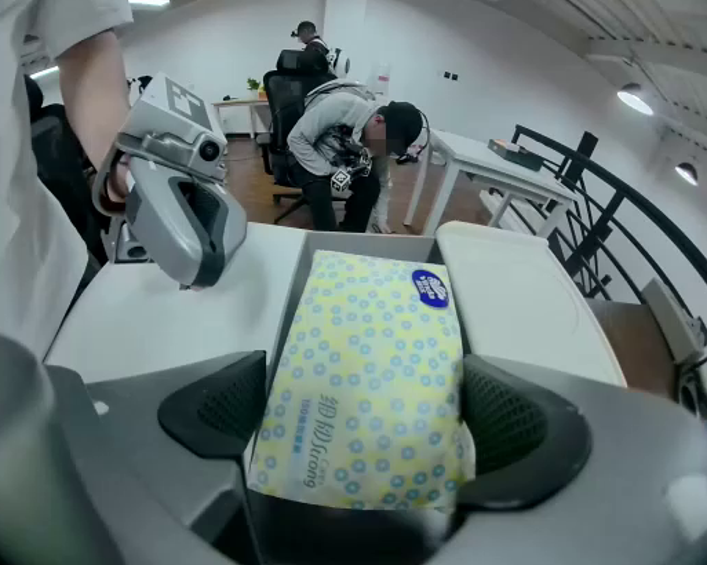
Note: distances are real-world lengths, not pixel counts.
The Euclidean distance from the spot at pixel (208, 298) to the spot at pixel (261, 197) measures 1710 millimeters.
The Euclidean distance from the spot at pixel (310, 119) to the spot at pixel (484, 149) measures 944 millimeters.
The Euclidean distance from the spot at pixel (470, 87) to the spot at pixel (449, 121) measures 611 millimeters.
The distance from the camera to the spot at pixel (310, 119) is 747 millimeters.
